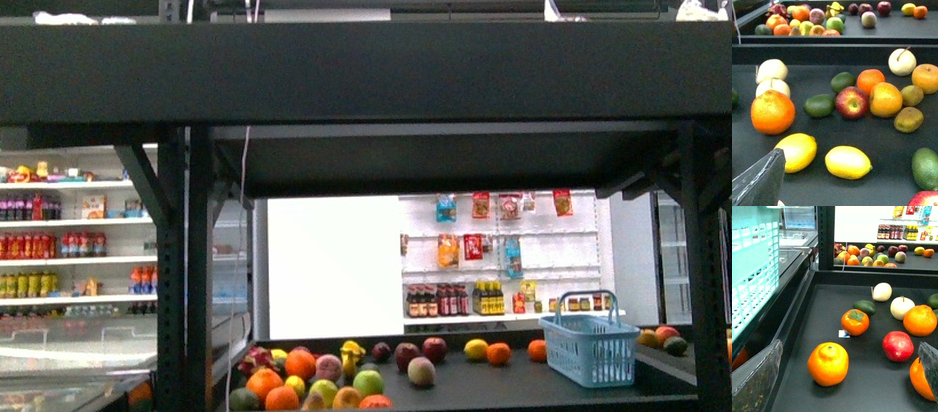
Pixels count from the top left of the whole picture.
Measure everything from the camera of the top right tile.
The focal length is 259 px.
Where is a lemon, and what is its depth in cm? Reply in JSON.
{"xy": [848, 162], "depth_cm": 47.0}
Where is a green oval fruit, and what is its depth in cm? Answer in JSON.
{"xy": [928, 168], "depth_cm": 45.2}
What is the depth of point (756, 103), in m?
0.573
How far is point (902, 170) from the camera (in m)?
0.506
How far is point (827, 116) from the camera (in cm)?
67.2
